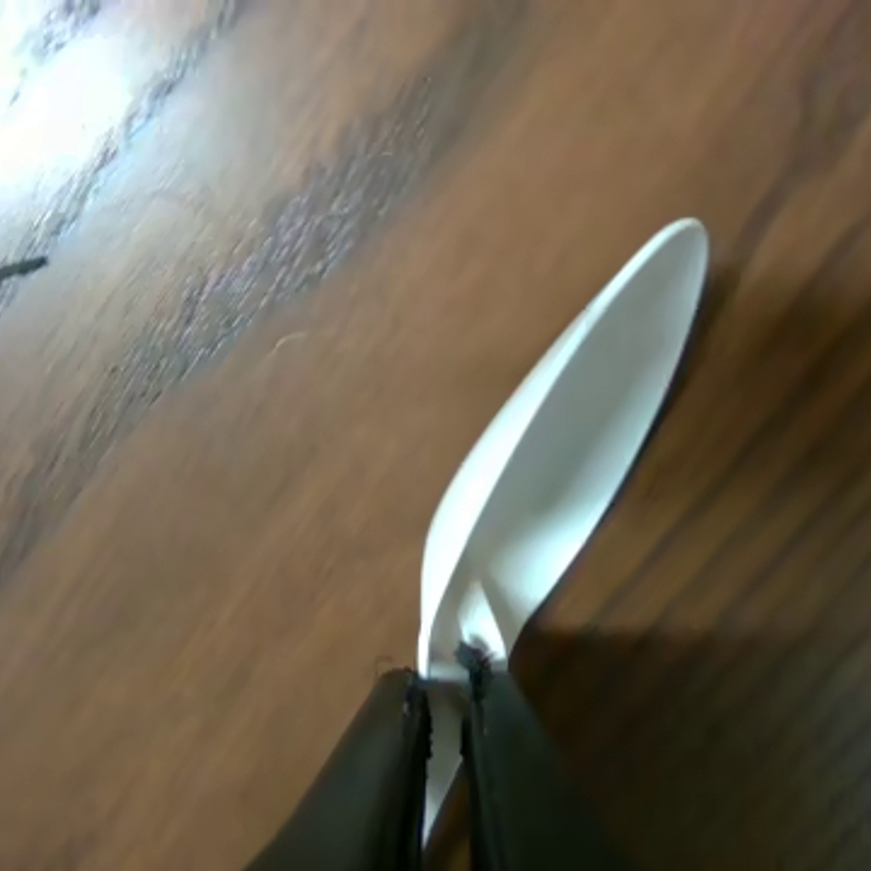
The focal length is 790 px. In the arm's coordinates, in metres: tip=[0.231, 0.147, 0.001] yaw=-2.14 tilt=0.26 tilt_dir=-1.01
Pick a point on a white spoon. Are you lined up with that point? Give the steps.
White spoon: at (564, 473)
Spot straight below the gripper: (415, 648)
Gap right in the image ≈ 0.020 m
Gap up in the image ≈ 0.027 m
Image right, in the arm's axes = (cos(yaw), sin(yaw)) = (cos(-2.14), sin(-2.14)) = (-0.539, -0.842)
Image up, in the arm's axes = (-sin(yaw), cos(yaw)) = (0.842, -0.539)
Move = gap right * image right + gap up * image up = 0.020 * (-0.539, -0.842) + 0.027 * (0.842, -0.539) = (0.012, -0.031) m
New position = tip + move = (0.231, 0.147) + (0.012, -0.031) = (0.243, 0.116) m
Length of the move = sqrt(0.012^2 + (-0.031)^2) = 0.033 m
Lined up (within 0.02 m)? 0.033 >= 0.02, so no
